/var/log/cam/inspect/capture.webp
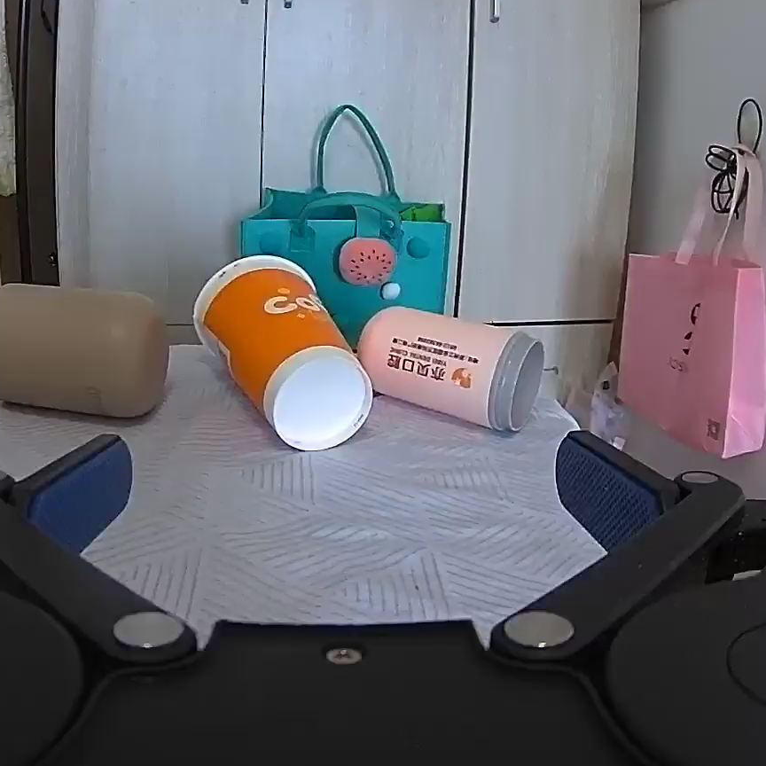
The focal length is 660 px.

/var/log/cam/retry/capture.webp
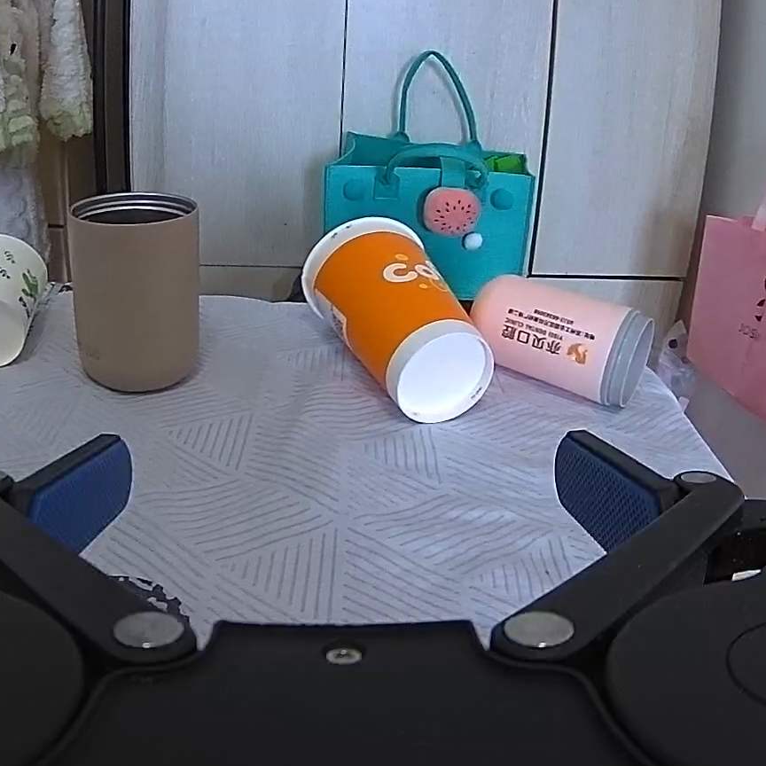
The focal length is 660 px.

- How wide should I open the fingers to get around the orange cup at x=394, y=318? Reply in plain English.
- 7 centimetres wide.
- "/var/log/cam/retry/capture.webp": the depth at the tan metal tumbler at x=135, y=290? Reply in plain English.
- Depth: 35 centimetres.
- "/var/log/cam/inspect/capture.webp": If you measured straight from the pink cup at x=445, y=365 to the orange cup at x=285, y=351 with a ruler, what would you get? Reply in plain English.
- It comes to 10 centimetres.
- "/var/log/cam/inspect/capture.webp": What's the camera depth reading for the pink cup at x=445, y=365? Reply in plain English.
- Depth: 39 centimetres.
